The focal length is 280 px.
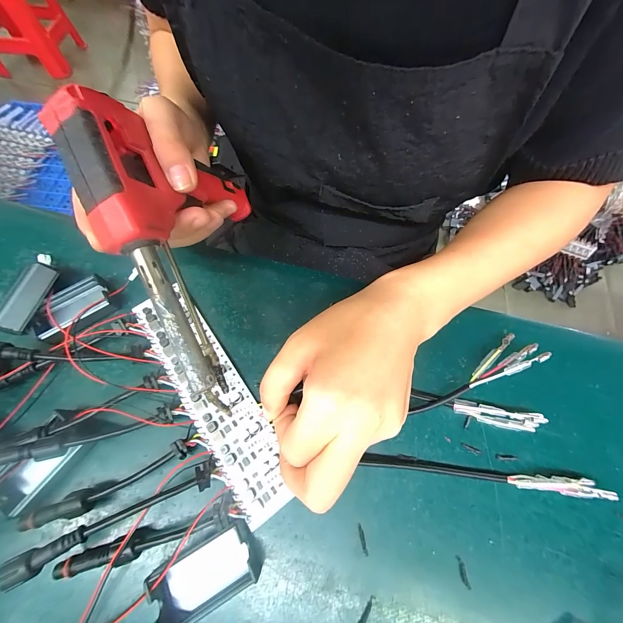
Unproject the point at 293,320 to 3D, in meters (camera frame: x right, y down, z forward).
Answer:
(-0.014, 0.007, 0.219)

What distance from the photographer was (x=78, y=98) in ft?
0.450

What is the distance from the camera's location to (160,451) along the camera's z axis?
18.4 cm

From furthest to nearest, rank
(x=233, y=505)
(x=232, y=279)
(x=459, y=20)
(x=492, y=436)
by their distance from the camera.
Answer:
(x=232, y=279) > (x=492, y=436) > (x=233, y=505) > (x=459, y=20)

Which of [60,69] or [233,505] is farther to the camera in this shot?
[60,69]

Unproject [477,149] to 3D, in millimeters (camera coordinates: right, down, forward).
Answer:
(113, -111, 191)

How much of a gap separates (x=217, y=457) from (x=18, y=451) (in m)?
0.105

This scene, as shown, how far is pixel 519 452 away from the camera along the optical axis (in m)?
0.187

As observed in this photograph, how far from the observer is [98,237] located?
0.144 m

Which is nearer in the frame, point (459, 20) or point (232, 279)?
point (459, 20)

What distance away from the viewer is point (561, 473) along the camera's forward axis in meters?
0.181

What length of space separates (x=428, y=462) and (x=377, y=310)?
11.1cm

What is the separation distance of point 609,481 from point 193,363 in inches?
10.63

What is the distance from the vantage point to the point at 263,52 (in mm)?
173

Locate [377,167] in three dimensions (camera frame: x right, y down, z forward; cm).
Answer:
(4.6, -10.1, 19.7)

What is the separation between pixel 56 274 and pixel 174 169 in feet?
0.421

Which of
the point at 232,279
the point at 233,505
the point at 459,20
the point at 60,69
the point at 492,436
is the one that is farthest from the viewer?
the point at 60,69

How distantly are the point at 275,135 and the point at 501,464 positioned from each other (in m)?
0.286

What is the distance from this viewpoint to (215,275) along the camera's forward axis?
23.2 centimetres

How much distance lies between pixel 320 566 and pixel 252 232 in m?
0.336

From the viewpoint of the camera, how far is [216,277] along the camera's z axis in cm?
23.1

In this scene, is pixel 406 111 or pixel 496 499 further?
pixel 496 499

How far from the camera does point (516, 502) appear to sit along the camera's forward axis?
0.577 ft
